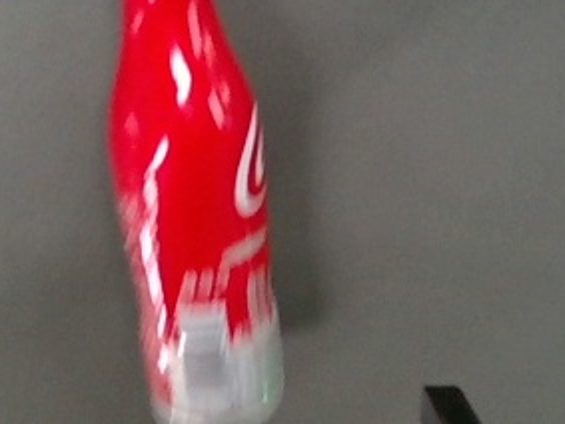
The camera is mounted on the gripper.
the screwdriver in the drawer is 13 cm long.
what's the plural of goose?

geese

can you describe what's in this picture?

a blurry bottle lies on a plain surface, with a small dark object poking in at the bottom edge.

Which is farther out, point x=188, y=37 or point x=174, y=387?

Point x=174, y=387 is further.

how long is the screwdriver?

13 cm

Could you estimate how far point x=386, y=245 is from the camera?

12.2 inches from the camera.

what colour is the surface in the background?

the surface is grey.

